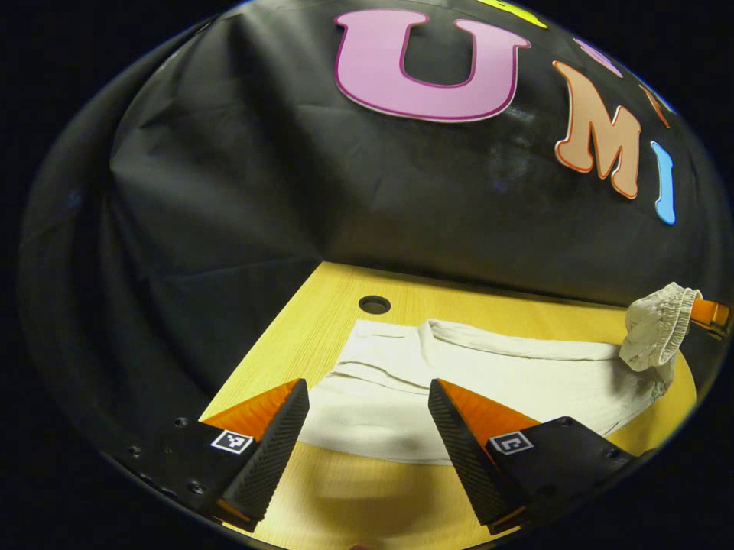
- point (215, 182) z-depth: 343 millimeters
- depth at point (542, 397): 219 millimeters
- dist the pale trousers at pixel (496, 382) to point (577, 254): 350 millimeters
